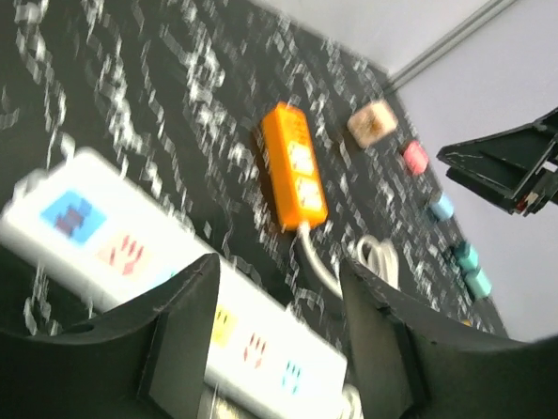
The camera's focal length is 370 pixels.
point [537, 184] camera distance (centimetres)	31
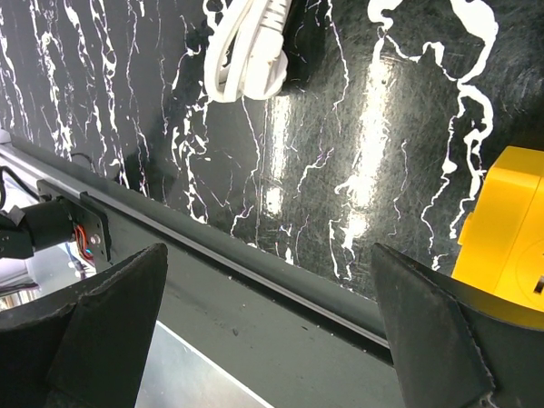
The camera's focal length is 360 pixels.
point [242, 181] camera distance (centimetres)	29
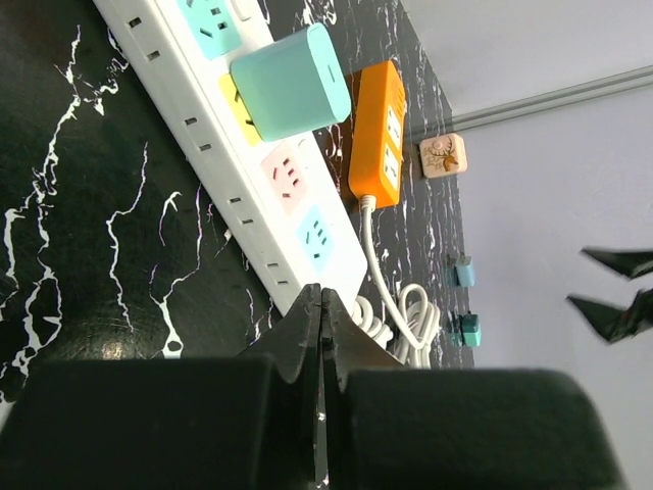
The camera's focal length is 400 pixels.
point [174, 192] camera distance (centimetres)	19
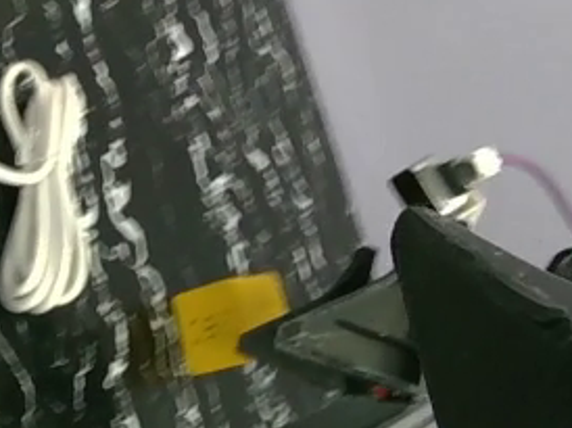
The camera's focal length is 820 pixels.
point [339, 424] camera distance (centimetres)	77
